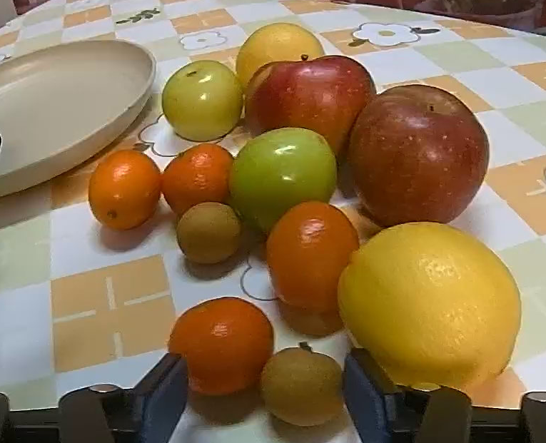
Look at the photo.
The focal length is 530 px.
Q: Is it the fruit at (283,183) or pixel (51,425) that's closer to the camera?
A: Pixel (51,425) sits closer.
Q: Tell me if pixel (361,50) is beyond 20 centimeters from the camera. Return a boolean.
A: true
